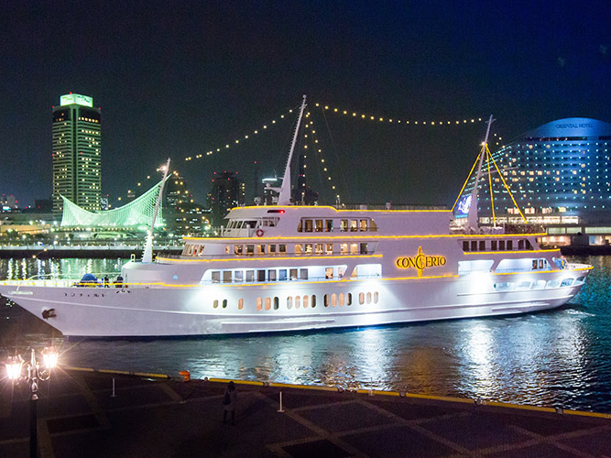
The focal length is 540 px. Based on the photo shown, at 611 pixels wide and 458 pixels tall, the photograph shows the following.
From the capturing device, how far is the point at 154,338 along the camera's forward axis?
23.3 meters

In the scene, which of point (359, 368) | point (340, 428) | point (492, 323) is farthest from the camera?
point (492, 323)

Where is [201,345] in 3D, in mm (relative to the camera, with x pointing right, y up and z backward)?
(-4390, -4906, -22609)

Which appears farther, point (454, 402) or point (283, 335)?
point (283, 335)

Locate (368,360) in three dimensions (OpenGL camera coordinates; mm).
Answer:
(2427, -5070, -20930)

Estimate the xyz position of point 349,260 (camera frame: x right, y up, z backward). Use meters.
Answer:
(2.08, -1.51, -25.80)

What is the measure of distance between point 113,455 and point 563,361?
17.8 metres

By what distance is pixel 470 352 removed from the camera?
22.5 metres

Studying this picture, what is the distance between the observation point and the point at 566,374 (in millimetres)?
19787

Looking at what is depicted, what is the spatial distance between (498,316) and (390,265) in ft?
24.8

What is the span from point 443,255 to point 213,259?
11.6 meters

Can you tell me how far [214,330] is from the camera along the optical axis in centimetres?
2356

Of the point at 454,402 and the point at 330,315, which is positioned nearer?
the point at 454,402

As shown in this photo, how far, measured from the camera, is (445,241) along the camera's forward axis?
2765cm

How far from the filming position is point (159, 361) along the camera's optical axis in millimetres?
20359

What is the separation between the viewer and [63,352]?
21.3 m

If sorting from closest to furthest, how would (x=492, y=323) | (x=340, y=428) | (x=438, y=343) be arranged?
(x=340, y=428) < (x=438, y=343) < (x=492, y=323)

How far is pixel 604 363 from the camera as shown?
70.2ft

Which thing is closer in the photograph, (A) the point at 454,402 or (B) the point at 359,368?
(A) the point at 454,402

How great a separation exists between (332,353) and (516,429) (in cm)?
1051

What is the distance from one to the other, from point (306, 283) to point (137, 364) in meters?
8.17

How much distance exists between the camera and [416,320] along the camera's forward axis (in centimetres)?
2697

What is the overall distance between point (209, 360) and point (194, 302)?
133 inches
